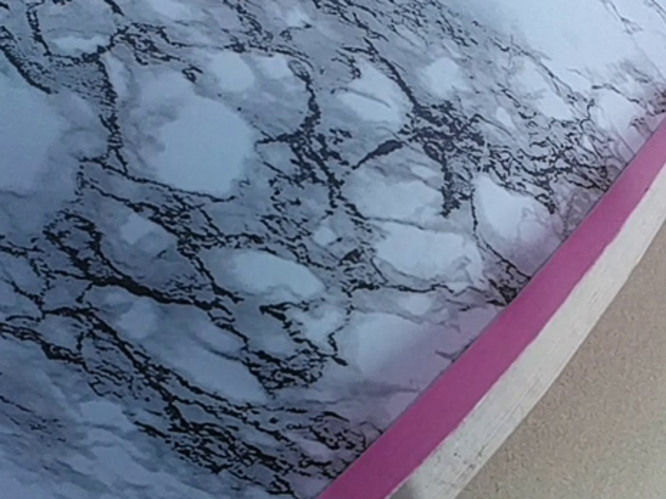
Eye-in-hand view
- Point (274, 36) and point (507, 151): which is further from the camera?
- point (507, 151)
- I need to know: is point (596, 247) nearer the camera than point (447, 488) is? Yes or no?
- no
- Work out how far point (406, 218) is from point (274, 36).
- 2 inches
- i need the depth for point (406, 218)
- 5 inches
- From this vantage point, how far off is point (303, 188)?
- 4 inches
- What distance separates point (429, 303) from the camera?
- 5 inches
